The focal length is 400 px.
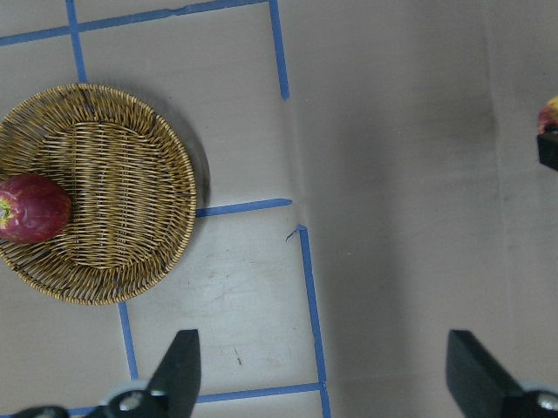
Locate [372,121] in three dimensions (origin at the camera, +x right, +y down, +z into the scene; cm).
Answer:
(10.6, -10.3, 47.6)

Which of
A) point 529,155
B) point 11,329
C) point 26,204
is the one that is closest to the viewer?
point 26,204

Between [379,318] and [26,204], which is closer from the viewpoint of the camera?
[26,204]

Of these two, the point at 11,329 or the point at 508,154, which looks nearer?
the point at 508,154

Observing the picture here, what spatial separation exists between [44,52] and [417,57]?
442mm

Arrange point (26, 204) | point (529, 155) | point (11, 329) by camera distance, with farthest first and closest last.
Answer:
point (11, 329) > point (529, 155) > point (26, 204)

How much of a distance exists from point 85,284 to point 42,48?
289 millimetres

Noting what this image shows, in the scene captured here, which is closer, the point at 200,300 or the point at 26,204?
the point at 26,204

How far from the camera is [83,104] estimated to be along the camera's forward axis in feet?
1.53

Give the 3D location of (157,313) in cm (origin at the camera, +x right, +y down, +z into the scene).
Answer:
(-15.6, 13.0, 50.0)

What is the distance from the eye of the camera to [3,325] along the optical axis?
507 millimetres

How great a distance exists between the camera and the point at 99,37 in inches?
18.81

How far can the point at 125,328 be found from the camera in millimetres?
503

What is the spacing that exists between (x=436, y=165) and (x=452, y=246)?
9.9 centimetres

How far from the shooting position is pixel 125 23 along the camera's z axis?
47.6 cm

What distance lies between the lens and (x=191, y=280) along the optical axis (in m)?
0.50

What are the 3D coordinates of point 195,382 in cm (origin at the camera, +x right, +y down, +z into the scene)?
(-3.1, 6.1, 14.1)

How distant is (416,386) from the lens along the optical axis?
0.50 m

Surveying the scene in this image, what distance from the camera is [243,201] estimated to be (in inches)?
19.17

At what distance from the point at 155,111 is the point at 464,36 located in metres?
0.37

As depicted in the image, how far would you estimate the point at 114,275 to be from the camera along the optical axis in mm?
491

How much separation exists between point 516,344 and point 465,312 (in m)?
0.08

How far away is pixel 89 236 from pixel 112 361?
161 mm
